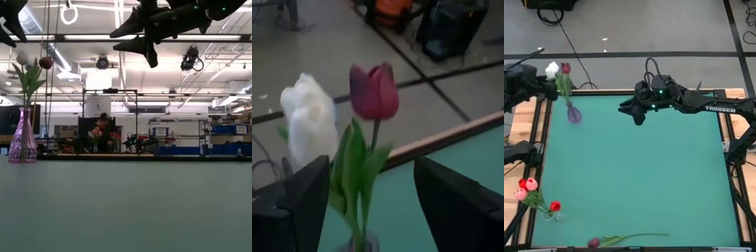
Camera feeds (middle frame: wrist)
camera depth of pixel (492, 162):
22.2 in
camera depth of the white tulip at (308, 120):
5.0 in
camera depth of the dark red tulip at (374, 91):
6.6 in
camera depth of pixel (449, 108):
84.1 in
